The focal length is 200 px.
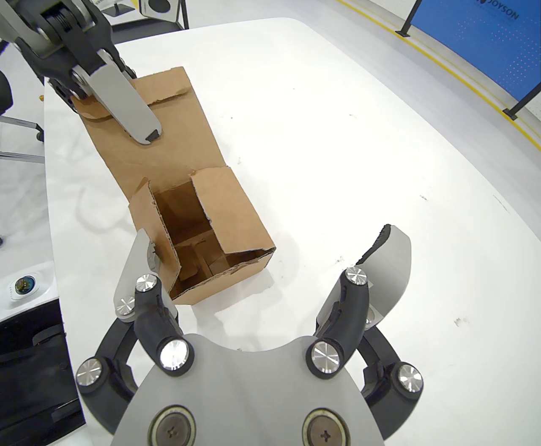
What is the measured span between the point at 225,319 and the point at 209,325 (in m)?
0.015

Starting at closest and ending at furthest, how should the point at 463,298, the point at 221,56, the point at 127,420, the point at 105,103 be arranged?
the point at 127,420
the point at 105,103
the point at 463,298
the point at 221,56

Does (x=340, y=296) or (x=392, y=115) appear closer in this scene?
(x=340, y=296)

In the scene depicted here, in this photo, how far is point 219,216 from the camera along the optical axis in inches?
5.68

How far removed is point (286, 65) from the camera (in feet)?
1.283

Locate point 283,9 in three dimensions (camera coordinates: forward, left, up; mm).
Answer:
(1967, -347, 2247)

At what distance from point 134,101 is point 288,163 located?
202 mm

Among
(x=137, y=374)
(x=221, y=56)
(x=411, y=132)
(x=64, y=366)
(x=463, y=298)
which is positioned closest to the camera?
(x=137, y=374)

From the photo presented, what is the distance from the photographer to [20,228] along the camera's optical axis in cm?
87.3

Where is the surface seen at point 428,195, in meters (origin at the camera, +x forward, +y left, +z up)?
(0.273, -0.256, 0.038)

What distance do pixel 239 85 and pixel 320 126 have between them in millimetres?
166

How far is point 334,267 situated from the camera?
0.227 metres

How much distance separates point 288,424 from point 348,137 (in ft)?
1.160

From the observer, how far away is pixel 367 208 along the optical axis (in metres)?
0.260

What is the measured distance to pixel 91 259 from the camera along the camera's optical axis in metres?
0.220

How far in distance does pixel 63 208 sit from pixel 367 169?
403 mm

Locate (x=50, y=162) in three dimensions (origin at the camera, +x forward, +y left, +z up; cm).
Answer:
(27.2, 27.5, 8.1)

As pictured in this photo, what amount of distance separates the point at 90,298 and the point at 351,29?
9.423 feet

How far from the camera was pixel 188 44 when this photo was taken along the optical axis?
0.414m

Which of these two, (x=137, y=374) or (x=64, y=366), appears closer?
(x=137, y=374)

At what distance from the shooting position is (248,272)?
7.42 inches

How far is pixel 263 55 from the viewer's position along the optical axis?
0.404m

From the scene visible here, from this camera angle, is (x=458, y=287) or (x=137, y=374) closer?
(x=137, y=374)
